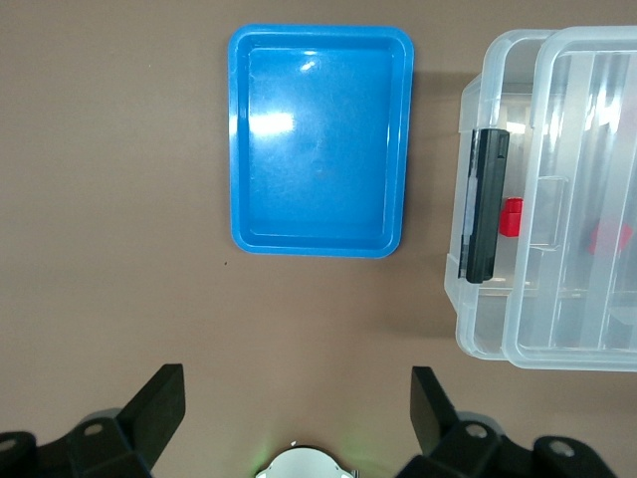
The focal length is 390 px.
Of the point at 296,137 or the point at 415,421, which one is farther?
the point at 296,137

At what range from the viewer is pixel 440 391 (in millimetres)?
129

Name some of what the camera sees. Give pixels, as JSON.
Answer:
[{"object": "box", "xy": [483, 330]}]

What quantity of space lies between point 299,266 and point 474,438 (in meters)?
0.543

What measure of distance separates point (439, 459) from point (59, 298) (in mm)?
751

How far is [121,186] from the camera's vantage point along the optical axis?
2.024 ft

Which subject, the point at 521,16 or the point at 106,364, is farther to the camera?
the point at 106,364

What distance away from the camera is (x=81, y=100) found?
58.9cm

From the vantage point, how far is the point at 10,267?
25.69 inches

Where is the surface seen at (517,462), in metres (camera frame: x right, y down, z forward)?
(0.051, 0.057, 0.099)

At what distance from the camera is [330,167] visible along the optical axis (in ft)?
1.972

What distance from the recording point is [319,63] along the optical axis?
0.567 m

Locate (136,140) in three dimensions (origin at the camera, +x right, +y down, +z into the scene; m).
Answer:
(-0.289, -0.160, 0.600)

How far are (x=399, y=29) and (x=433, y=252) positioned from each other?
338 mm

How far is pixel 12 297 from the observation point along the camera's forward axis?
0.665 metres

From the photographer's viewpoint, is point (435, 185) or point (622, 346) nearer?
point (622, 346)

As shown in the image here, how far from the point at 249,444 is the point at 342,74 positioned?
0.670 metres

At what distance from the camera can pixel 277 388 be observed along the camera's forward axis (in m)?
0.693
